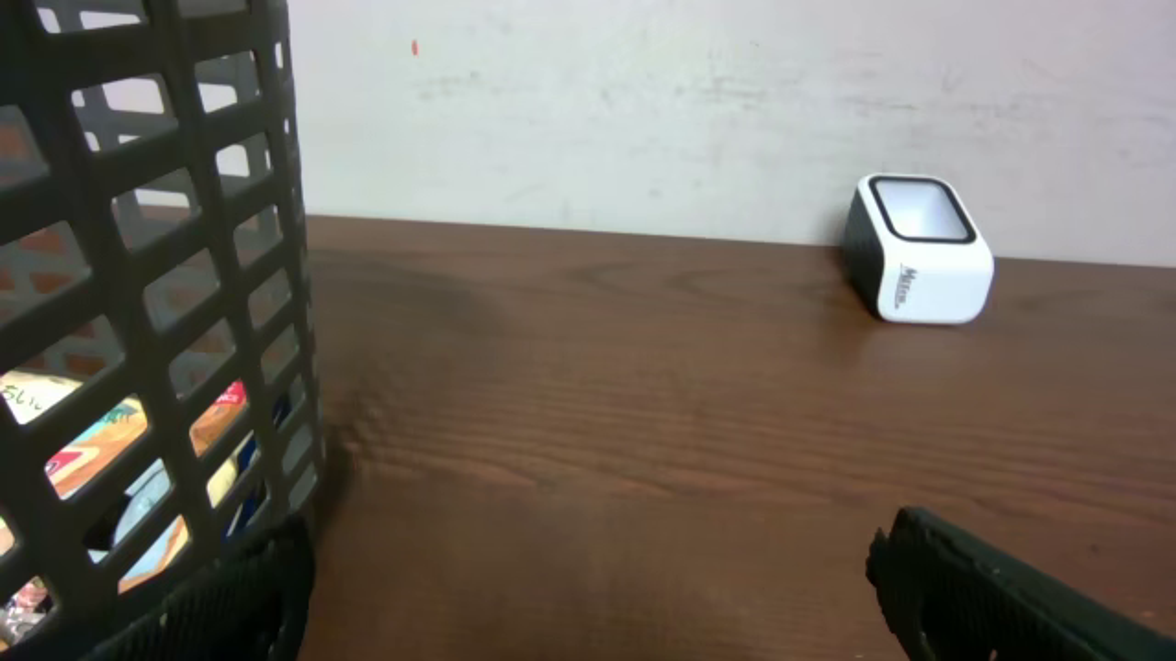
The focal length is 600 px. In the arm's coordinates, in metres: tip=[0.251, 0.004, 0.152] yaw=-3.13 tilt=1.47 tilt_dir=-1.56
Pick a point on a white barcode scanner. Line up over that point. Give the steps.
White barcode scanner: pixel (912, 241)
Where the gripper would land: below the picture
Offset right in the picture ≈ 0.248 m
Offset up in the picture ≈ 0.359 m
Picture right, in the arm's axes = (cos(yaw), sin(yaw)) = (cos(-3.13), sin(-3.13)) = (-1.000, -0.012)
Picture up, in the arm's axes = (-sin(yaw), cos(yaw)) = (0.012, -1.000)
Move = offset right × picture right + offset up × picture up = 0.248 × (-1.000, -0.012) + 0.359 × (0.012, -1.000) = (-0.244, -0.362) m
Goal = tip + move = (0.251, 0.004) + (-0.244, -0.362) = (0.007, -0.358) m
Distance to move = √((-0.244)² + (-0.362)²) = 0.437 m
Lined up before moving (within 0.02 m)? 0.437 ≥ 0.02, so no
